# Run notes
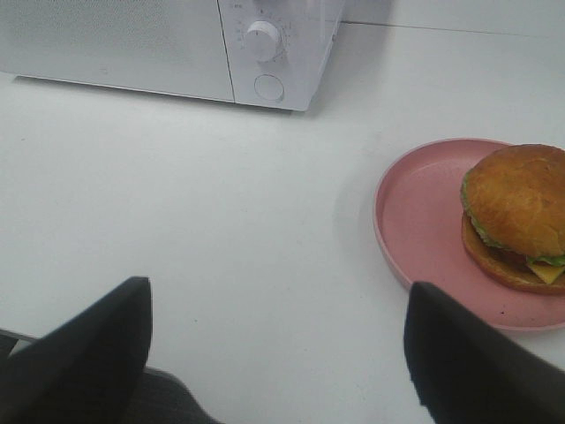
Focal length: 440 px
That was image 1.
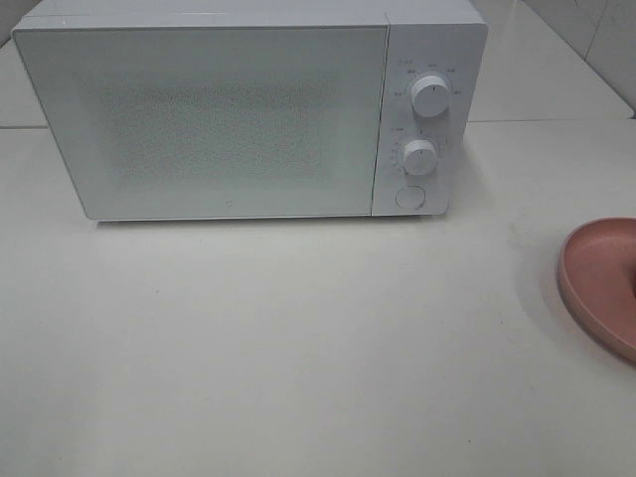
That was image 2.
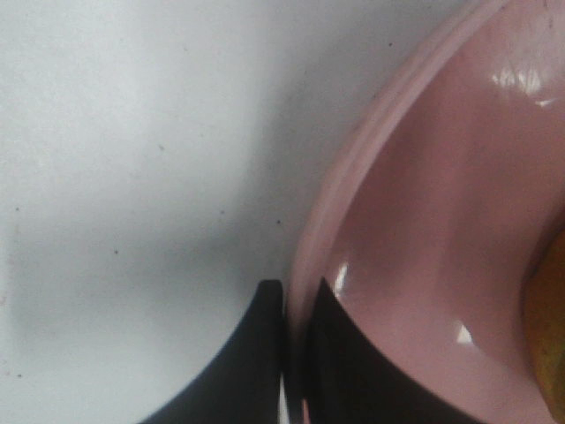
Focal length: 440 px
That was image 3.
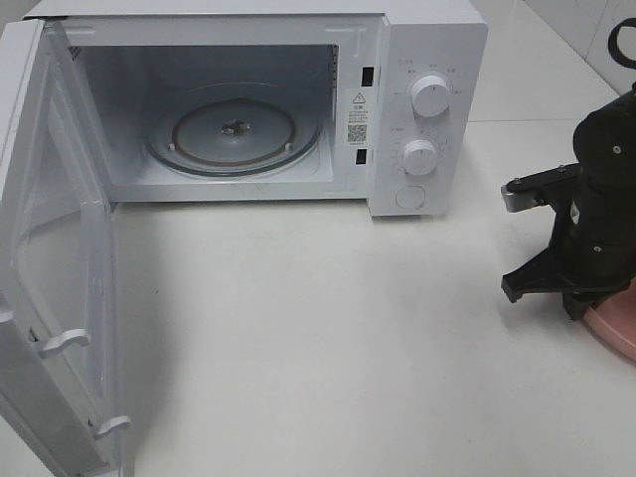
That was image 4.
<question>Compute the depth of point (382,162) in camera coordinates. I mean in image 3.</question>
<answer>113 mm.</answer>
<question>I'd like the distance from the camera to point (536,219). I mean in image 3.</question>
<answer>128 mm.</answer>
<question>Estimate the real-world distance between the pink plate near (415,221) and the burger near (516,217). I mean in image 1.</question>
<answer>114 mm.</answer>
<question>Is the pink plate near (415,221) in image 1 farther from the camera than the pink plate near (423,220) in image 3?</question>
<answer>Yes.</answer>
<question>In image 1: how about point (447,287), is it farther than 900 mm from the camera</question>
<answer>No.</answer>
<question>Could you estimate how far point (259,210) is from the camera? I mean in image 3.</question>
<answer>123 mm.</answer>
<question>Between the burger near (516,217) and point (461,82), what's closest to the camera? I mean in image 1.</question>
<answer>The burger near (516,217).</answer>
